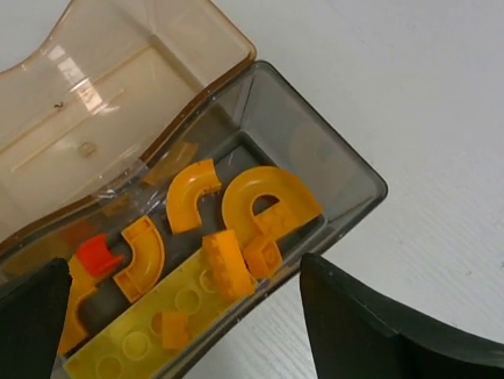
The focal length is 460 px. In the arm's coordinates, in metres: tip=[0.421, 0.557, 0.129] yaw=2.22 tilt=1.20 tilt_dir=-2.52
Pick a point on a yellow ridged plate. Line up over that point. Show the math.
Yellow ridged plate: at (130, 358)
Where the gripper would land: (179, 297)
Gap right in the image ~ -0.023 m
Gap up in the image ~ -0.028 m
Image right, in the arm's axes = (cos(yaw), sin(yaw)) = (cos(2.22), sin(2.22)) = (-0.605, 0.797)
Image up, in the arm's axes = (-sin(yaw), cos(yaw)) = (-0.797, -0.605)
Move = gap right * image right + gap up * image up = -0.023 * (-0.605, 0.797) + (-0.028) * (-0.797, -0.605) = (0.036, -0.001) m
New position = tip + move = (0.421, 0.557) + (0.036, -0.001) = (0.457, 0.556) m
Length of the move = sqrt(0.036**2 + (-0.001)**2) = 0.036 m
Already lined up (within 0.02 m)? 0.036 >= 0.02, so no
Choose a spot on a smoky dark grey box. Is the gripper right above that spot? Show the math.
Smoky dark grey box: at (319, 173)
Where the gripper would land: (179, 297)
Gap right in the image ~ 0.066 m
Gap up in the image ~ 0.055 m
Image right, in the arm's axes = (cos(yaw), sin(yaw)) = (cos(2.22), sin(2.22)) = (-0.605, 0.797)
Image up, in the arm's axes = (-sin(yaw), cos(yaw)) = (-0.797, -0.605)
Move = gap right * image right + gap up * image up = 0.066 * (-0.605, 0.797) + 0.055 * (-0.797, -0.605) = (-0.084, 0.019) m
New position = tip + move = (0.421, 0.557) + (-0.084, 0.019) = (0.337, 0.576) m
Length of the move = sqrt((-0.084)**2 + 0.019**2) = 0.086 m
Lined up (within 0.02 m)? 0.086 >= 0.02, so no
